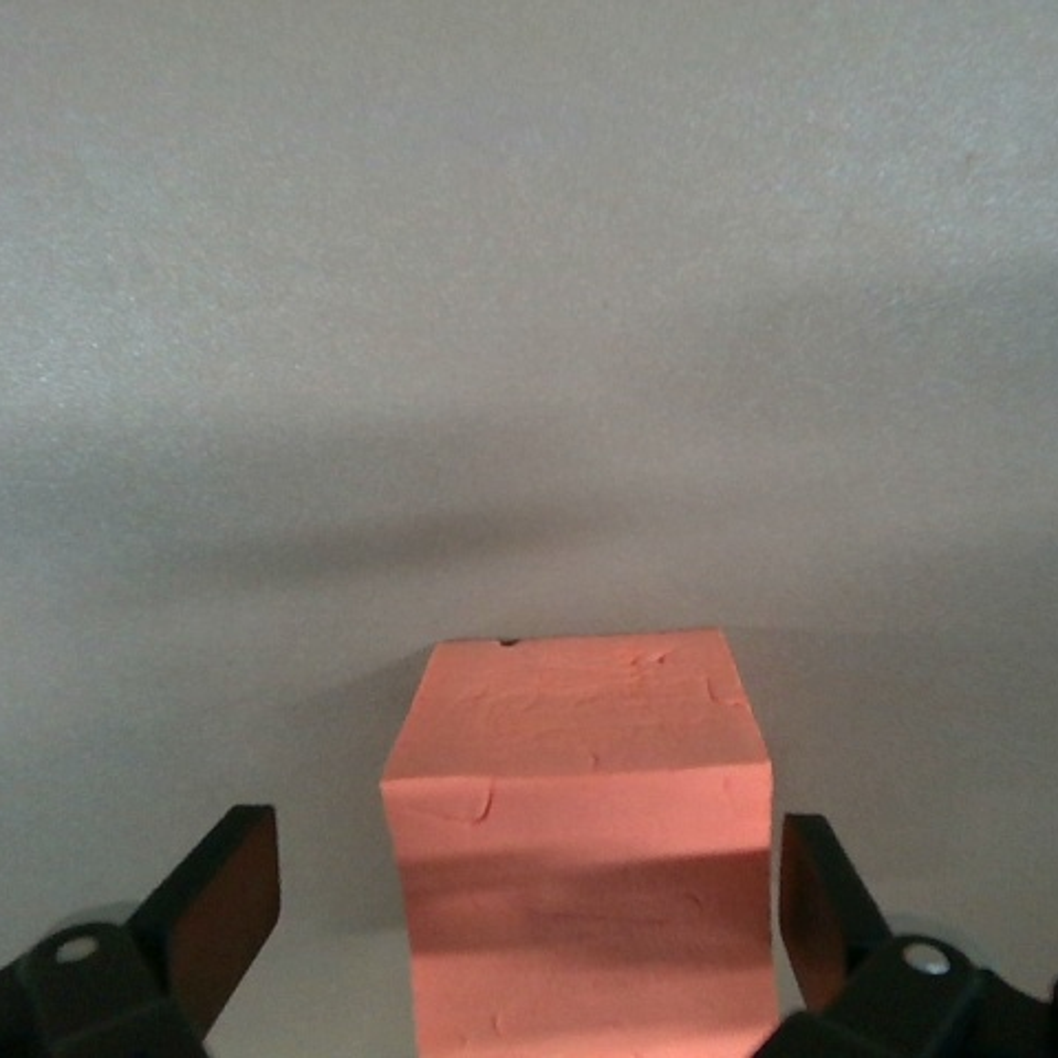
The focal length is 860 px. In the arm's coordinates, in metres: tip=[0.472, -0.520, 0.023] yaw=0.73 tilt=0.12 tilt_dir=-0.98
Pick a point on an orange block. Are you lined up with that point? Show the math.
Orange block: pixel (580, 783)
Where the gripper would land: (530, 861)
Error right in the image ≈ 0.011 m
Error up in the image ≈ 0.032 m
Image right, in the arm's axes = (cos(yaw), sin(yaw)) = (cos(0.73), sin(0.73)) = (0.745, 0.667)
Image up, in the arm's axes = (-sin(yaw), cos(yaw)) = (-0.667, 0.745)
Move = error right × image right + error up × image up = 0.011 × (0.745, 0.667) + 0.032 × (-0.667, 0.745) = (-0.013, 0.031) m
Goal = tip + move = (0.472, -0.520) + (-0.013, 0.031) = (0.459, -0.489) m
Length of the move = √((-0.013)² + 0.031²) = 0.034 m
Lined up (within 0.02 m)? 0.034 ≥ 0.02, so no
